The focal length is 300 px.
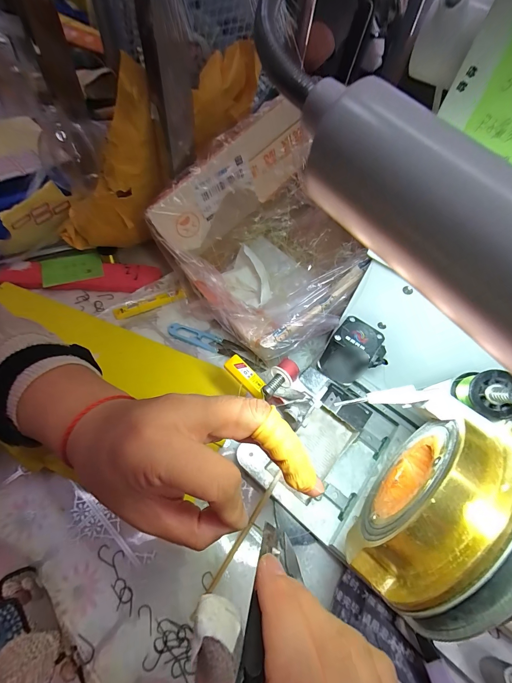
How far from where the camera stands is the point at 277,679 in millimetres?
97

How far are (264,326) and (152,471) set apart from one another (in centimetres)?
19.8

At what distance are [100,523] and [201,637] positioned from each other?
0.687 feet

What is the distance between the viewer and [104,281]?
42.2 centimetres

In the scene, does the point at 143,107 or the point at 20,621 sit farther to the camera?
the point at 143,107

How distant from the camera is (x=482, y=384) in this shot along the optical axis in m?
0.166

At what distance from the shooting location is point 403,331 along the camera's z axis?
0.292 metres

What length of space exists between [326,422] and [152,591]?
21.5cm

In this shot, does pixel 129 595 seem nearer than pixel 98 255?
Yes

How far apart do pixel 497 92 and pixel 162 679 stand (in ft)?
1.347

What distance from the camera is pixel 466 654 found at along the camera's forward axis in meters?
0.227

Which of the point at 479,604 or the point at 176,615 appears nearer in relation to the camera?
the point at 479,604

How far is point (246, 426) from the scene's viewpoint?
14.5 centimetres

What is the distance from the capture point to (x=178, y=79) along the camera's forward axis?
44.1 cm

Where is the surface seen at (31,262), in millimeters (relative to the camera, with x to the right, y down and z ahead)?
(-315, -110, 425)

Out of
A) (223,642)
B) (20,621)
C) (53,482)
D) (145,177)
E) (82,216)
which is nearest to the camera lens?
(223,642)

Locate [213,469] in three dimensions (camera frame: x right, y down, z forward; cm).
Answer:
(-1.9, 5.9, 13.6)

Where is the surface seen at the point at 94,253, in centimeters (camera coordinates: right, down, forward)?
(-23.6, -12.9, 44.2)

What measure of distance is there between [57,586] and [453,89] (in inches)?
16.51

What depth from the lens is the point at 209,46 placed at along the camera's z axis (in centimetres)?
38.7

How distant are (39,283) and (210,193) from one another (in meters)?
0.267

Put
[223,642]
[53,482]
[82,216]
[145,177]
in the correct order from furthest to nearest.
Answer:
[82,216] → [145,177] → [53,482] → [223,642]

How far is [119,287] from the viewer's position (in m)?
0.421
